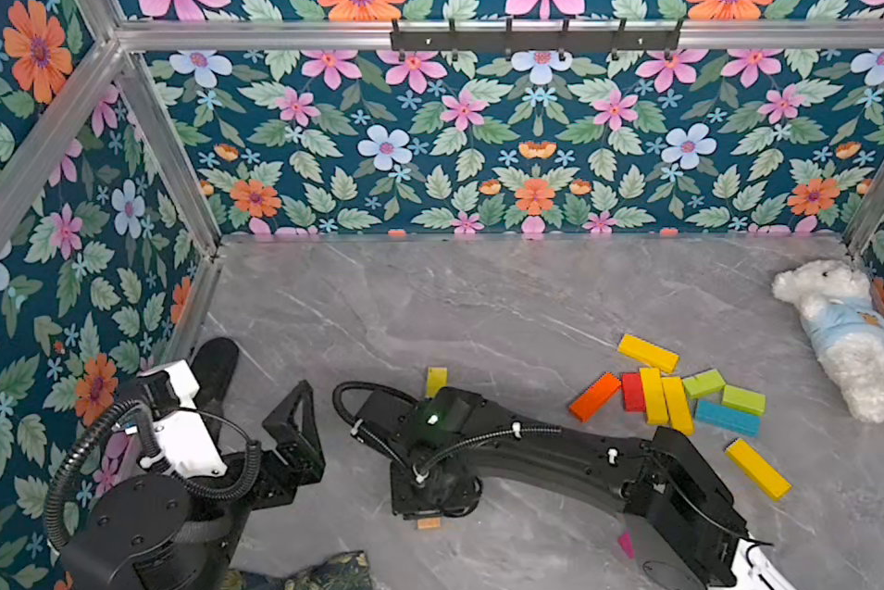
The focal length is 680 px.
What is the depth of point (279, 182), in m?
1.168
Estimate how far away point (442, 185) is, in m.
1.182
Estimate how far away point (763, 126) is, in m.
1.089
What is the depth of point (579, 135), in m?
1.106
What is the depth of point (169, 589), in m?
0.426
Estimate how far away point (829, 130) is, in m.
1.094
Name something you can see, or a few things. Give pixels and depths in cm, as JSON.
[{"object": "white teddy bear plush", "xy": [852, 332], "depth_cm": 98.5}]
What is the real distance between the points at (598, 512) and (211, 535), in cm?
31.1
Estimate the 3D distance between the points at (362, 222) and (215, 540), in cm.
82.2
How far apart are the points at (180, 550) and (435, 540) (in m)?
0.518
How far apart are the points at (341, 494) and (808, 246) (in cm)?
90.6
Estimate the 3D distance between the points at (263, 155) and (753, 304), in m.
0.852
